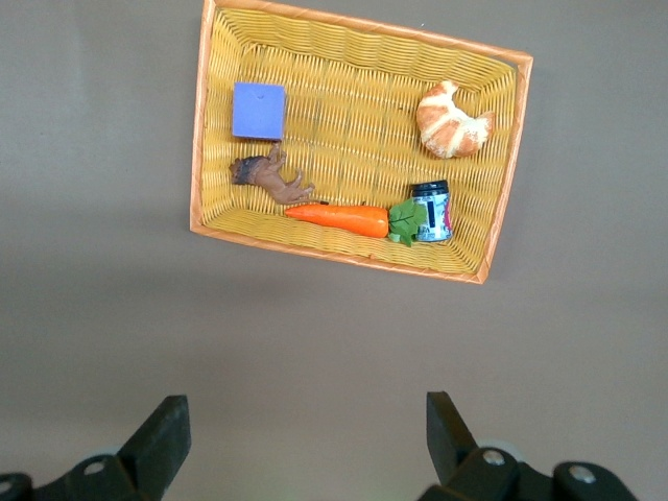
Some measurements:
To point the jaws dead-on at the croissant, how much should they move horizontally and vertically in the gripper frame? Use a full sentence. -> In the plane normal to the approach direction, the tool must move to align with the croissant by 0.159 m to the right and 0.166 m up.
how far till the fingertips are even with the croissant
Use a full sentence. -> In the pointing direction, the distance still to close between the jaws and the croissant is 0.363 m.
